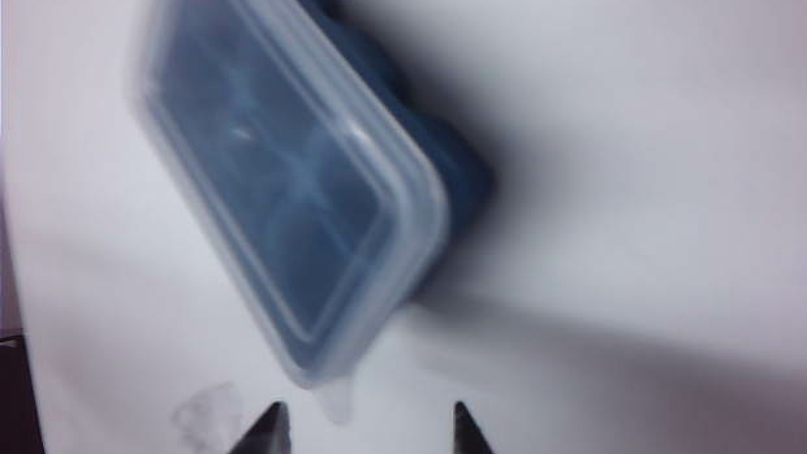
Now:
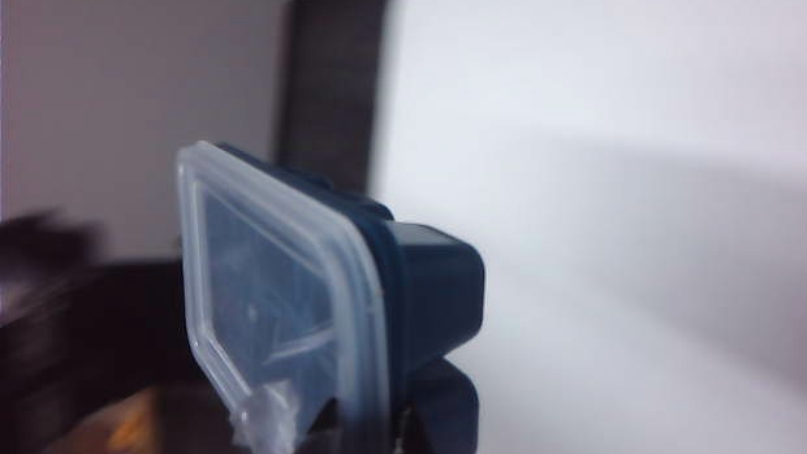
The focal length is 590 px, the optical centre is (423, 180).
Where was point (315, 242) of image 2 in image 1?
moved
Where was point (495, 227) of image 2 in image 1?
[95, 189]
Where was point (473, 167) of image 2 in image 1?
[66, 134]
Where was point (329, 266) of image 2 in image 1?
moved
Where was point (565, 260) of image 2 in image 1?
[145, 193]
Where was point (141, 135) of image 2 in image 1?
out of view
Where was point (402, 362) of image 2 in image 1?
on the gripper
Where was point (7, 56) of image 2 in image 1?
out of view
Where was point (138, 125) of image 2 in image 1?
out of view
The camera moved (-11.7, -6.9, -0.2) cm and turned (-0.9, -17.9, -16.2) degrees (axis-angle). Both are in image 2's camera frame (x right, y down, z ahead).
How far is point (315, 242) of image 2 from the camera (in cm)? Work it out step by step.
Same point in image 1: it moved, so can't triangulate
Depth by eye ~ 11.3 cm
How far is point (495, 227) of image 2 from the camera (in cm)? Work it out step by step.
Same point in image 1: (95, 189)
Lens distortion: small
Corrected for the turn = (95, 189) rotated by (0.9, 17.9, 16.2) degrees = (314, 122)
Disparity in x = 314 - 495 = -181 px
Pixels from centre = 314 - 423 = -109 px
Depth = (focal length * move right - pixels from centre * move ahead) / disparity = (590 * (-11.7) - (-109) * (-0.2)) / (-181) = (-6903 - 21.8) / (-181) = -6924.8 / (-181) = 38.3 cm
